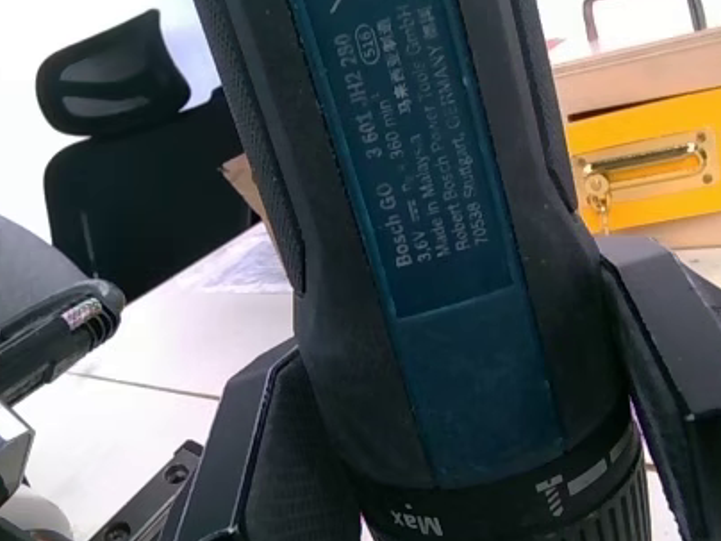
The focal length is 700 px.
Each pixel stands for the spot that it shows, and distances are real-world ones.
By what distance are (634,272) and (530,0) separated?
29mm

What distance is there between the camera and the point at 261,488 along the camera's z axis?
65 millimetres

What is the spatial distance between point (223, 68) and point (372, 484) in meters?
0.046

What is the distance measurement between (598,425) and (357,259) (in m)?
0.032

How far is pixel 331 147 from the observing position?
0.211 ft

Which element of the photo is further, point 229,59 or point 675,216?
point 675,216

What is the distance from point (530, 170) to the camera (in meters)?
0.065

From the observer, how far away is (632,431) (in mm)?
78

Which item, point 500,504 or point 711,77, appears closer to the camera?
point 500,504

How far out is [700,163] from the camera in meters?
0.365

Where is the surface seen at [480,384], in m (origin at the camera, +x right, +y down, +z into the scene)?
(0.012, 0.011, 0.069)

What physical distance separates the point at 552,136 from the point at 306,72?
2.4 cm

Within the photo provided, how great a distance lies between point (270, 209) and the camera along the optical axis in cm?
7.1

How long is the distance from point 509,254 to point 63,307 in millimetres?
116

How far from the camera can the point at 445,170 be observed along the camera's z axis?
0.064 meters

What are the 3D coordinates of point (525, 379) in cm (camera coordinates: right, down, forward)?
(1.7, 1.1, 6.9)

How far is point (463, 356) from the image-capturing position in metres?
0.068

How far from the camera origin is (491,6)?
6.2cm

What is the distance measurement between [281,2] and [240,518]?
0.045 m

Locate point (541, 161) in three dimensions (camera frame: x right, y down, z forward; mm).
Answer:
(17, -10, 66)
